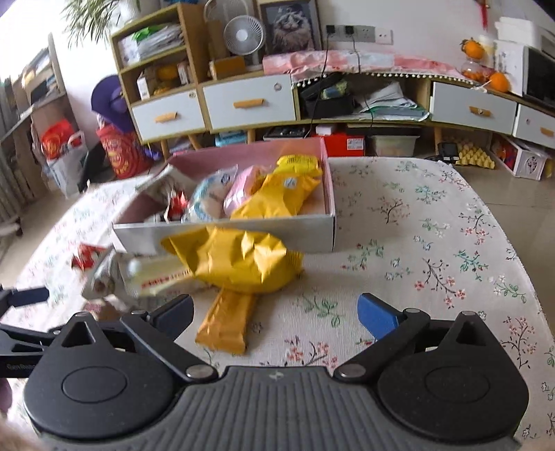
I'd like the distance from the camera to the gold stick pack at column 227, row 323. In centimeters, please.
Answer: The depth is 19.5 cm.
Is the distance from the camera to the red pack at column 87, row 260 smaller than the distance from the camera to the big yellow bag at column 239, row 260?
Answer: No
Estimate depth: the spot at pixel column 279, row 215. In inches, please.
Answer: Depth: 9.6 in.
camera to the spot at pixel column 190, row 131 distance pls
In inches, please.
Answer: Depth: 41.0 in.
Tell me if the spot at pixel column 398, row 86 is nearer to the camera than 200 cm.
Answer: Yes
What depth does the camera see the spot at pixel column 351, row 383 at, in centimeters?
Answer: I'd estimate 5.3 cm.
